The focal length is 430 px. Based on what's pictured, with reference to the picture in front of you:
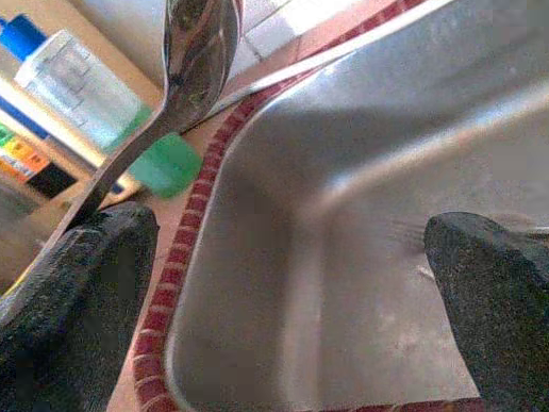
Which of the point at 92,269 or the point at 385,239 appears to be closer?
the point at 92,269

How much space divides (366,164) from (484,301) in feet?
1.28

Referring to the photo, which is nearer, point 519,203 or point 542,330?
point 542,330

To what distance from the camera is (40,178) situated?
42.7 cm

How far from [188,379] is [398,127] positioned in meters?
0.30

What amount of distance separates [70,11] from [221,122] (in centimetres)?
19.6

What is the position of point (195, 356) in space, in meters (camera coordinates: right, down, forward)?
(-0.058, 0.109, 0.310)

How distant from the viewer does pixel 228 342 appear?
0.34m

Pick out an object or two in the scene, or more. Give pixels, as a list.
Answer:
- spoon [196, 37]

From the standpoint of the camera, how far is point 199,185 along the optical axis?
1.316 feet

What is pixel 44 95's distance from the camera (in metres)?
0.34

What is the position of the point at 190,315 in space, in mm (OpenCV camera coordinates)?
(-64, 84, 326)

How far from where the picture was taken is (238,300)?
370 millimetres

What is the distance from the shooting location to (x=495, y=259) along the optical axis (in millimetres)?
79

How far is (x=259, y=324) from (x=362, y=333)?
0.09m

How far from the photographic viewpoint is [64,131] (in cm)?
37.6

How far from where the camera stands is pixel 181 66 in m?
0.09

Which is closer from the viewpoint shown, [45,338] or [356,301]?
[45,338]
